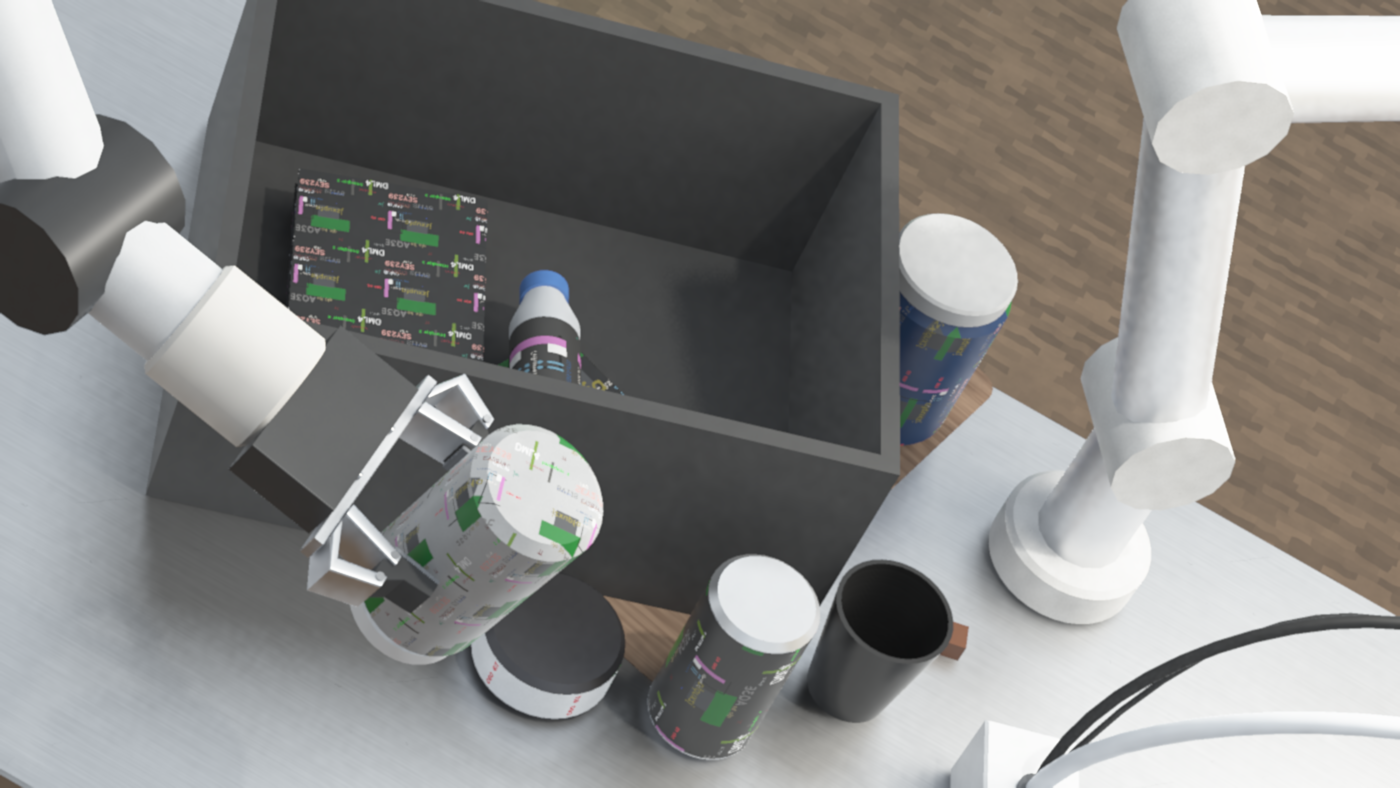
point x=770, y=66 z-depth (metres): 2.20
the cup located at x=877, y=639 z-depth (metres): 2.15
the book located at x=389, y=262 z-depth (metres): 2.18
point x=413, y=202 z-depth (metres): 2.21
